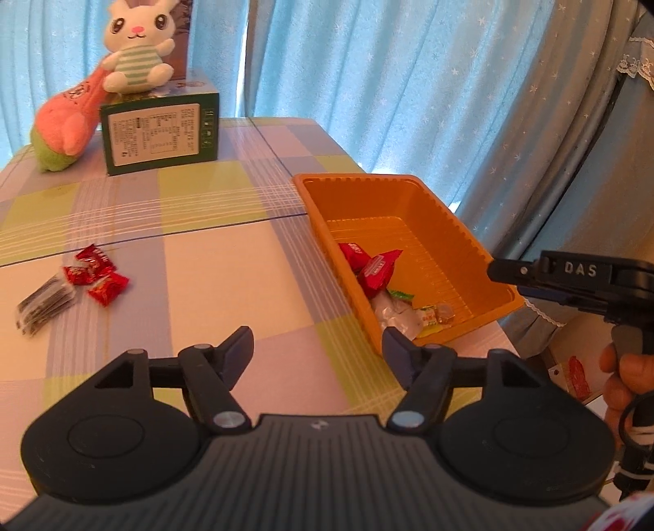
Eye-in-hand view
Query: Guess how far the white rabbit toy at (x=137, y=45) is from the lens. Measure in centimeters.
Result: 32.4
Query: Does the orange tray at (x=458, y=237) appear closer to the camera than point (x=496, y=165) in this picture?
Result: yes
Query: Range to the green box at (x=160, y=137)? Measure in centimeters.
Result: 42.4
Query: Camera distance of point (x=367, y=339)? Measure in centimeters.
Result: 31.1
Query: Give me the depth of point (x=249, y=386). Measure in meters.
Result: 0.253
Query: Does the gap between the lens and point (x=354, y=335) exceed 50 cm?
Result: no
